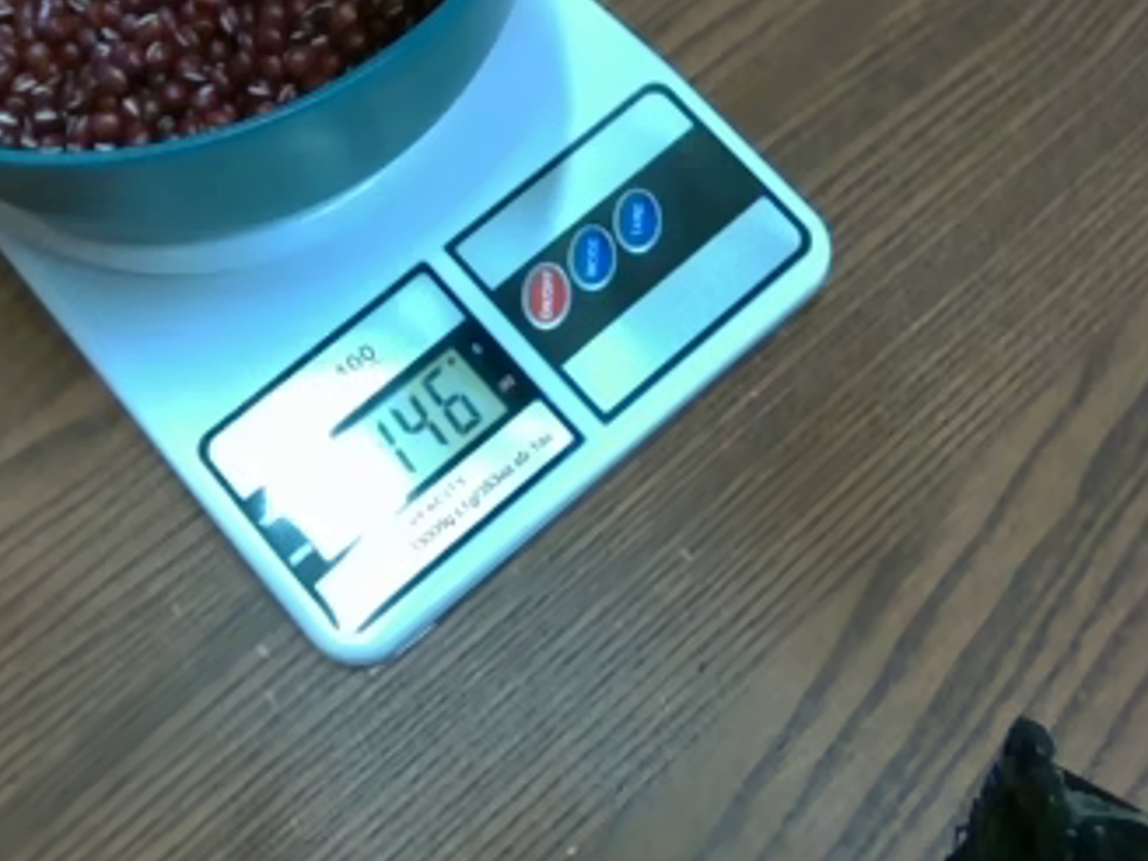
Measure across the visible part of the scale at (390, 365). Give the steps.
Physical span ~ 15.0 cm
Opposite edges: (154, 441), (646, 47)
Span in the image = sqrt((646 - 154)**2 + (441 - 47)**2) = 630 px
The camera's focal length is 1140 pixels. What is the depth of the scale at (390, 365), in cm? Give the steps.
Depth = focal length * physical span / span in the image = 1140 * 15.0 / 630 = 27.1 cm
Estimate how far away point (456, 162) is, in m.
0.270
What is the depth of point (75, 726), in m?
0.254
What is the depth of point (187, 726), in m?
0.252
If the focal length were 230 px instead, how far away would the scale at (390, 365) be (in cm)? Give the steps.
Depth = focal length * physical span / span in the image = 230 * 15.0 / 630 = 5.5 cm
